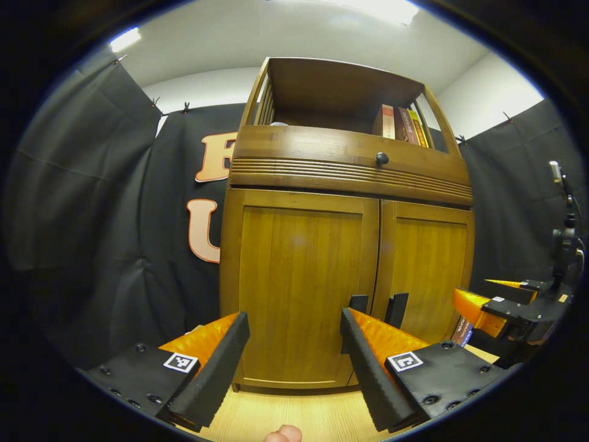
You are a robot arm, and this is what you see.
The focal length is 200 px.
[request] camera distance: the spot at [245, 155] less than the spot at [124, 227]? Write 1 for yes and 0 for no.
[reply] 1
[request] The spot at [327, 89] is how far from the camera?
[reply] Roughly 24.5 inches
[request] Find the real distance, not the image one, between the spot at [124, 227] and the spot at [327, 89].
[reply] Roughly 44.0 inches
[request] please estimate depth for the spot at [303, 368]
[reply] Roughly 12.4 inches
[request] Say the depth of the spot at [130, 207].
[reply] Roughly 27.0 inches
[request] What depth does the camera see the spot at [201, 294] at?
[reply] Roughly 32.2 inches
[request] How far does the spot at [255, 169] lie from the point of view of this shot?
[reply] Roughly 14.0 inches
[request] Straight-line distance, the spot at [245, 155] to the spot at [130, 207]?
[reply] Roughly 29.7 inches
